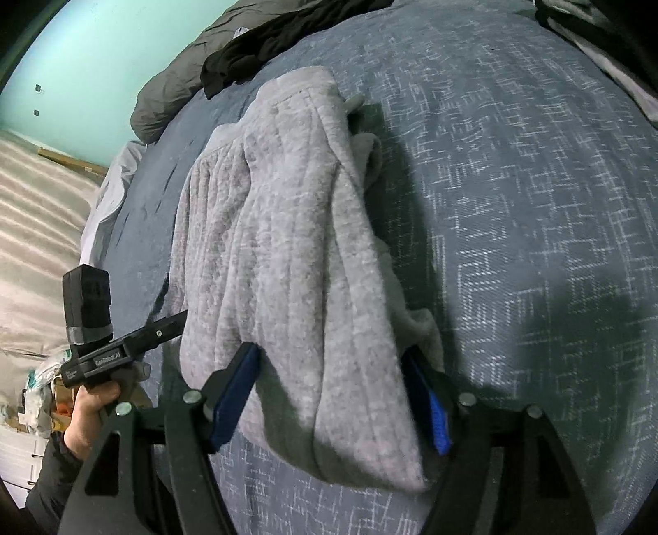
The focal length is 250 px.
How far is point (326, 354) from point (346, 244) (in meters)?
0.046

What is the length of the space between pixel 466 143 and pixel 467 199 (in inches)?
1.88

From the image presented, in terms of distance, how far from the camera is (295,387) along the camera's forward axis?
0.101m

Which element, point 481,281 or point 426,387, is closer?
point 426,387

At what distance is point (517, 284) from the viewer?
10.2cm

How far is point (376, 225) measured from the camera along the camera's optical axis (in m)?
0.163

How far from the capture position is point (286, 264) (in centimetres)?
11.0

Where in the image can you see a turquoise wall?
(95, 62)

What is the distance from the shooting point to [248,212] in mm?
138

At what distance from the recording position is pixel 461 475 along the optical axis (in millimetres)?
43

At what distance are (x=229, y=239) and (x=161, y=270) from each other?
12.87 inches

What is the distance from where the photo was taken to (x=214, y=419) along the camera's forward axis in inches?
2.68

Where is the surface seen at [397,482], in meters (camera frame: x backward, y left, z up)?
(-0.074, -0.027, -0.077)

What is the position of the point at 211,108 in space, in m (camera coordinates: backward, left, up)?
(-0.488, 0.302, 0.451)

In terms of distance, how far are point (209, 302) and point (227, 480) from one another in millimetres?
184

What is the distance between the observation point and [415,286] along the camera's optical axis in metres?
0.137

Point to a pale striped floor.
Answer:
(37, 231)

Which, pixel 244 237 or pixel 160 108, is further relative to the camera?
pixel 160 108

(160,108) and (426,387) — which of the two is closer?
(426,387)
